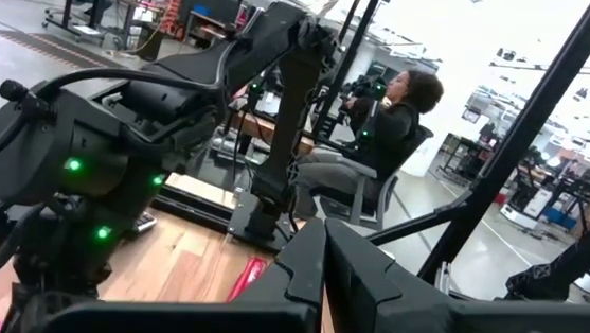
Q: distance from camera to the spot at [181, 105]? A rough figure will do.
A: approximately 28 centimeters
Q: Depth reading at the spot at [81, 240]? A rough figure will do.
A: approximately 26 centimeters
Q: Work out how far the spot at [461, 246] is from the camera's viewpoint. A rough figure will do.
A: approximately 67 centimeters
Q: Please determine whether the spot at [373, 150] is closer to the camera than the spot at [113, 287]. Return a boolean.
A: false
